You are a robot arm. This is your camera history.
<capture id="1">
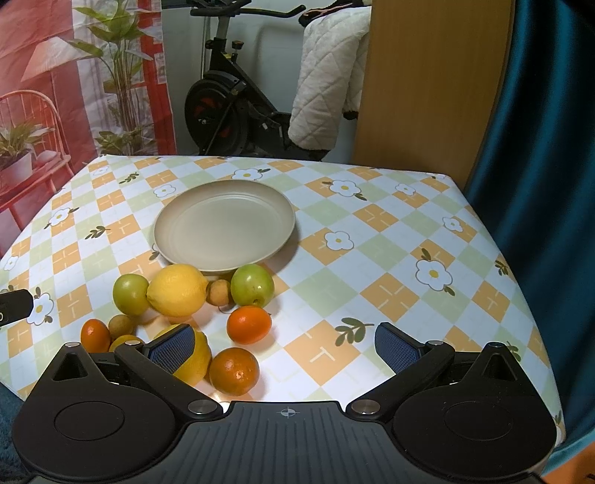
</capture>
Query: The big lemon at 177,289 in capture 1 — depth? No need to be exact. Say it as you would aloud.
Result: twenty-six centimetres
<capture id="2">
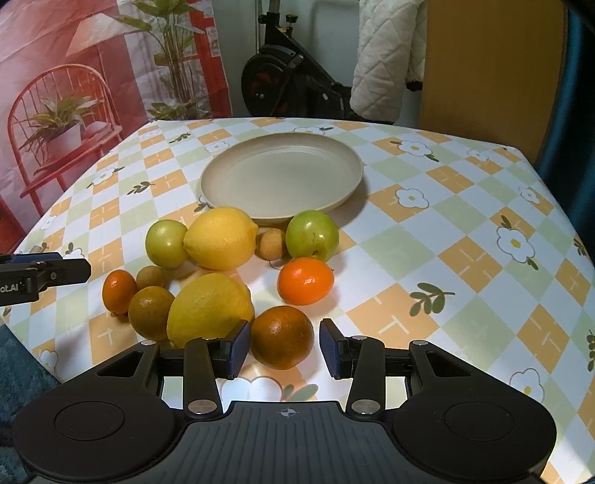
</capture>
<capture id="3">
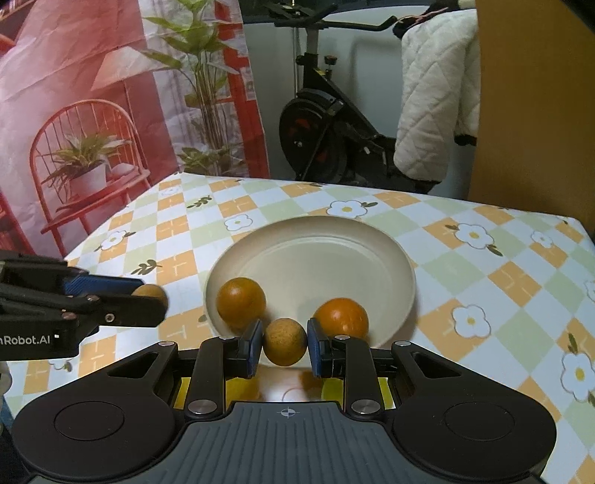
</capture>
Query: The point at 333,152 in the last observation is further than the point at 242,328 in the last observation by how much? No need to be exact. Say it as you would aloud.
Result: ninety-five centimetres
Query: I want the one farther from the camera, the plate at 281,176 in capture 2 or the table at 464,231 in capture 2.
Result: the plate
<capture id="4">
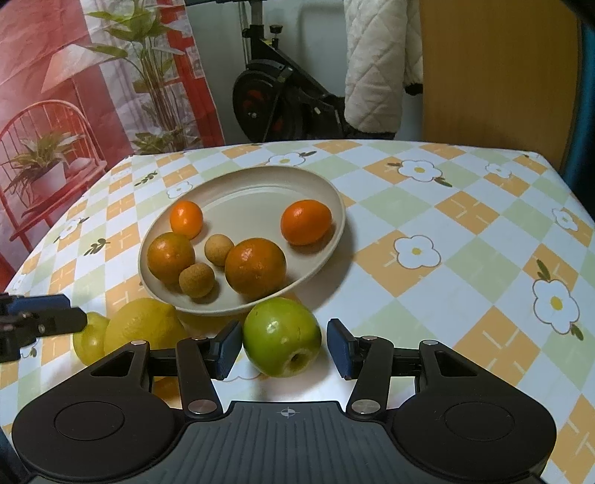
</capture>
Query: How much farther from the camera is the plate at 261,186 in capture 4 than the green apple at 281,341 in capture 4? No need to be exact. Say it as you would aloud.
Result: eighteen centimetres
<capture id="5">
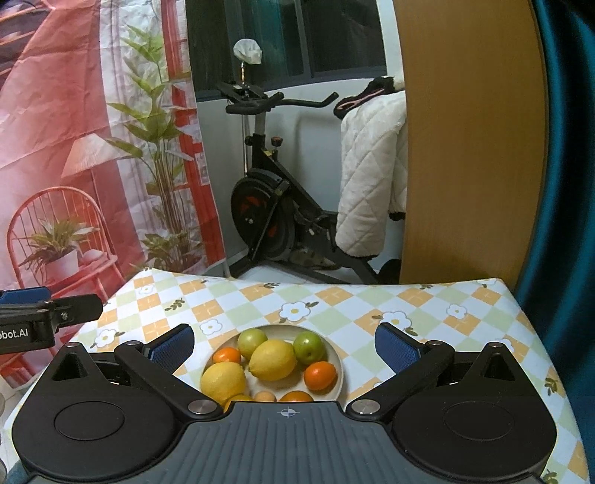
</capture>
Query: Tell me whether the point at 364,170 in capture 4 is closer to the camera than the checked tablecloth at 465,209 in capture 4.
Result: no
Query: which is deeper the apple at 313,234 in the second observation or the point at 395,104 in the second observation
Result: the point at 395,104 in the second observation
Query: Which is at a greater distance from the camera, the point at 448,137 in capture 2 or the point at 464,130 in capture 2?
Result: the point at 464,130 in capture 2
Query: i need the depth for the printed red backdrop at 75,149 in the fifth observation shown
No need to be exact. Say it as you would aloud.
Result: seventy centimetres
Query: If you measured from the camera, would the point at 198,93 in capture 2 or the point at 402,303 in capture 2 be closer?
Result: the point at 402,303 in capture 2
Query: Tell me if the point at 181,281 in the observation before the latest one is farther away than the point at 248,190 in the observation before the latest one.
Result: no
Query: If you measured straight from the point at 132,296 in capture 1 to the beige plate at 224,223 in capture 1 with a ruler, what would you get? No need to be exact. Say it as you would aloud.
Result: eighteen centimetres
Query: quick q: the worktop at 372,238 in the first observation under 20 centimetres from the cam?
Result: no
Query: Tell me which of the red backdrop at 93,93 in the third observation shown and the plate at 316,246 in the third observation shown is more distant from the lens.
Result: the red backdrop
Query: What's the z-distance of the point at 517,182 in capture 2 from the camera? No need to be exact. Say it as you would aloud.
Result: thirty-one centimetres
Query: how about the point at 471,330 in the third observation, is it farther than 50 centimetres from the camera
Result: no
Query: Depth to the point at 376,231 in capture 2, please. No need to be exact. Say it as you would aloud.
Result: twenty-seven centimetres
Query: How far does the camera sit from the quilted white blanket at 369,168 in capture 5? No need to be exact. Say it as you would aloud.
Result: seventy-four centimetres
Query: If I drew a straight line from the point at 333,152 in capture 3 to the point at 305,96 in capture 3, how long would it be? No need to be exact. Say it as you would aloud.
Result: thirty centimetres
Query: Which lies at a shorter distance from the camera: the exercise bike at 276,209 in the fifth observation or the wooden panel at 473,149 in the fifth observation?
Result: the wooden panel
